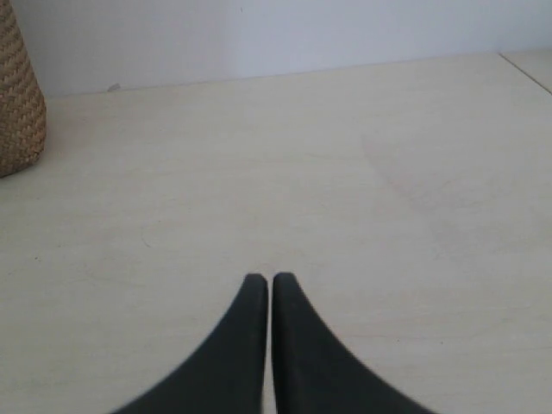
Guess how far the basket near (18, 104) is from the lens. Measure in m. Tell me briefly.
0.473 m.
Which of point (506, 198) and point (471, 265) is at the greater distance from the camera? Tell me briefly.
I'd go with point (506, 198).
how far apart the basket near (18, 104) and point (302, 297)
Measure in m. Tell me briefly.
They're about 0.488 m apart.
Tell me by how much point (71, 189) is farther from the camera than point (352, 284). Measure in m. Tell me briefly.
0.138 m farther.
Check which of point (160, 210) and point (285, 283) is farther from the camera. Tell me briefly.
Point (160, 210), I'd say.
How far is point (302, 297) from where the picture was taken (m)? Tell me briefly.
0.098 m or so.
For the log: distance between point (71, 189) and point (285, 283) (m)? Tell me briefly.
I'd say 0.410 m.
